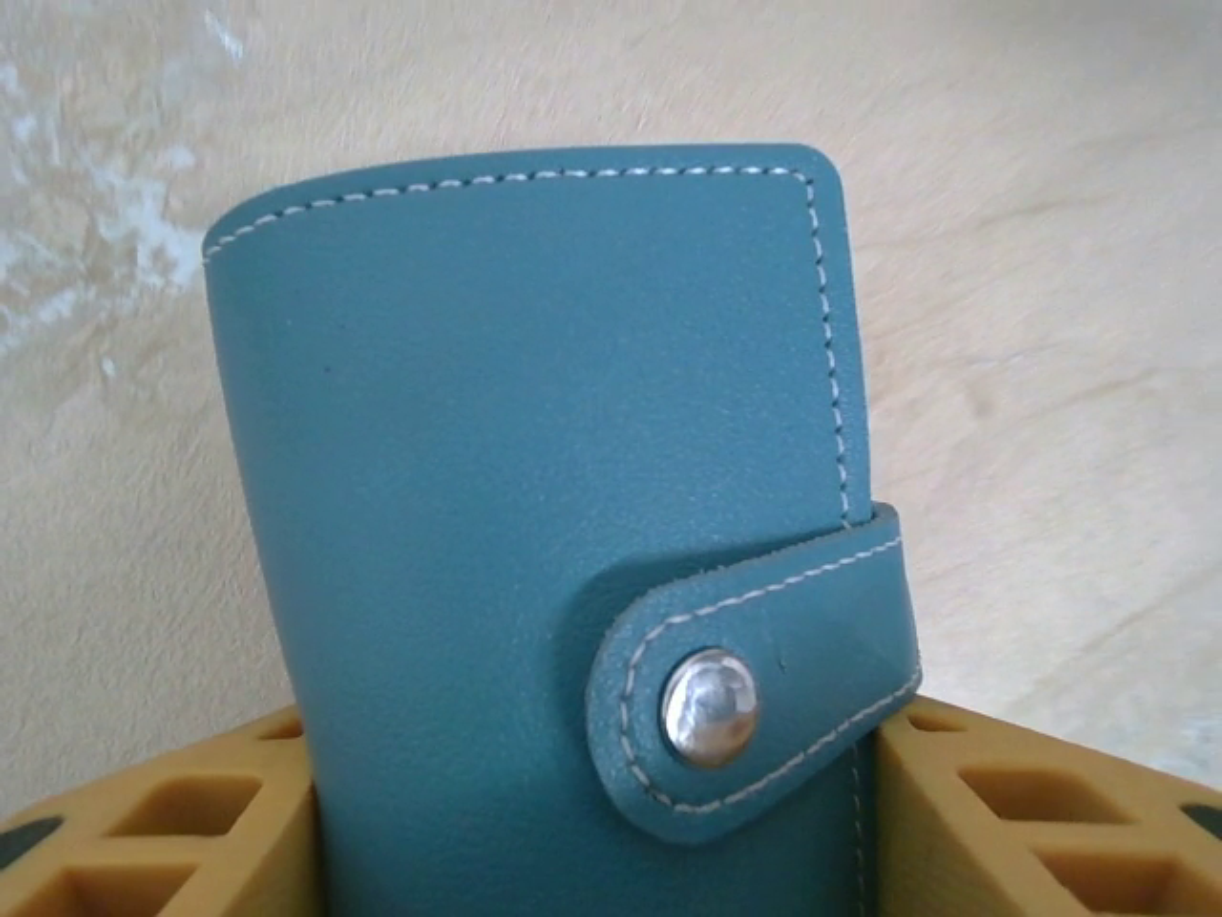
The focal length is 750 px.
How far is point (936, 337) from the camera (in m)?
0.160
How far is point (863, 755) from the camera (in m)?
0.075
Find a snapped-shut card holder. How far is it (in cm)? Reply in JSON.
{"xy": [554, 478], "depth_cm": 6.5}
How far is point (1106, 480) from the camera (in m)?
0.162
